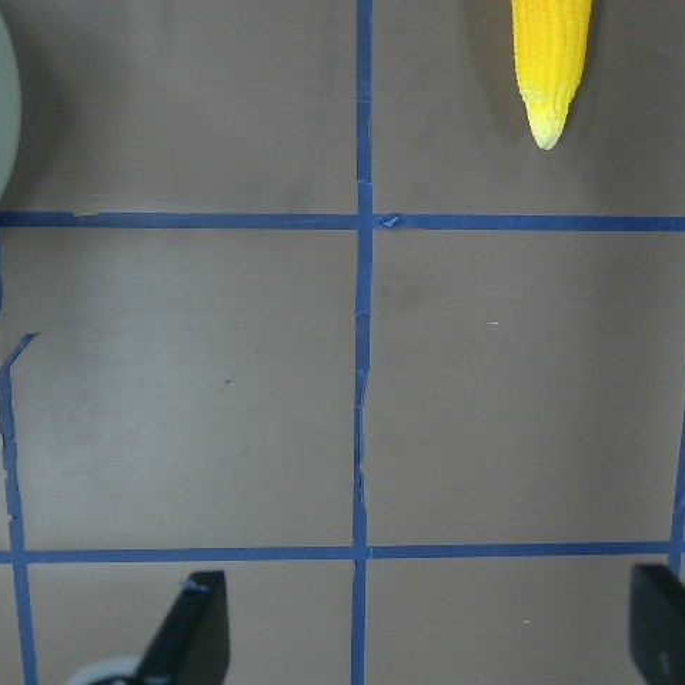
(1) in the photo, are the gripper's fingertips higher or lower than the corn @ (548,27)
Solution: Lower.
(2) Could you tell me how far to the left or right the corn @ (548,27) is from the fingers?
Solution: 8.9 cm to the right.
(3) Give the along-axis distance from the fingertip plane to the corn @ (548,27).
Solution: About 25.3 cm.
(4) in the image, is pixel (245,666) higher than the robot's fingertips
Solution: No.
